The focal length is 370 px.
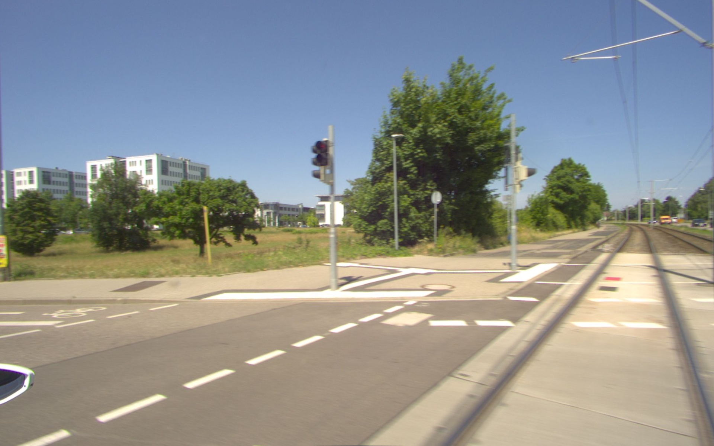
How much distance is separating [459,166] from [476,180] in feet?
6.05

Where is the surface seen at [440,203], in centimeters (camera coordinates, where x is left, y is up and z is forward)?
(-460, 138, 2019)

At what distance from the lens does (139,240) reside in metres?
57.6

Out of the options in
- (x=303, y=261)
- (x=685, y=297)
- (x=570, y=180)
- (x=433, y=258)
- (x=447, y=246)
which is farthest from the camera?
(x=570, y=180)

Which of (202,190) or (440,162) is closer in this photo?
(440,162)

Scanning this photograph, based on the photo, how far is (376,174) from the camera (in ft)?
63.2

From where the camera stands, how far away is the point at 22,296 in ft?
26.3

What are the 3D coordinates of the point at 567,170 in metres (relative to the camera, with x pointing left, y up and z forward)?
(-31.49, 8.50, 54.67)

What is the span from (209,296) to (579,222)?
73.2 meters

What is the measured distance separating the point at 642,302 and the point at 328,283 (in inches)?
255

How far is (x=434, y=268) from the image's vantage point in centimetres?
1182

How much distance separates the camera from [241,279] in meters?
9.59

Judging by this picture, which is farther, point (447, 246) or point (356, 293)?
point (447, 246)

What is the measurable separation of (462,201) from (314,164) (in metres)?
16.0

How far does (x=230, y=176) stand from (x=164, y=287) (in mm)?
24631

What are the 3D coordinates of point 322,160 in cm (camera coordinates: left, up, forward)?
(74, 143, 790)

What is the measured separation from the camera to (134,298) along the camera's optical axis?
765cm

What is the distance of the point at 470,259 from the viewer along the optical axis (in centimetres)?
1543

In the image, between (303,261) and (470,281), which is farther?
(303,261)

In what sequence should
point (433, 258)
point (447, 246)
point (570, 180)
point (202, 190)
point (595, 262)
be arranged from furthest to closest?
point (570, 180) > point (202, 190) > point (447, 246) > point (433, 258) > point (595, 262)

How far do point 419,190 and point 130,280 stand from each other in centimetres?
1312

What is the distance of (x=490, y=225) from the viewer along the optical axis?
94.9 feet

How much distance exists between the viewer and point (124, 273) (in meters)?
10.4
